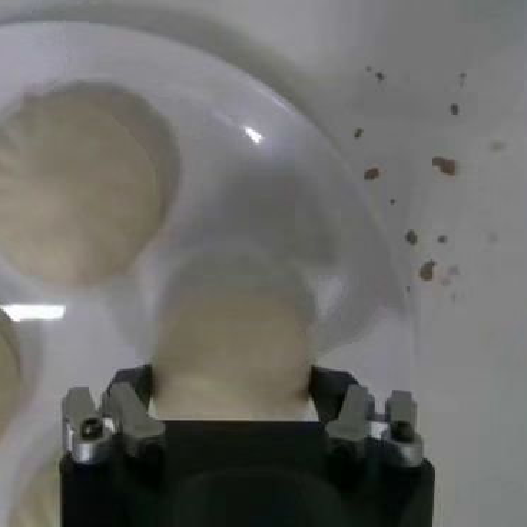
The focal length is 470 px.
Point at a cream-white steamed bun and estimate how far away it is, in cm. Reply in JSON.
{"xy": [68, 185], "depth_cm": 20.0}
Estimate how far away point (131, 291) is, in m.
0.233
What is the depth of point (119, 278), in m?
0.231
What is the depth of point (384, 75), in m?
0.238
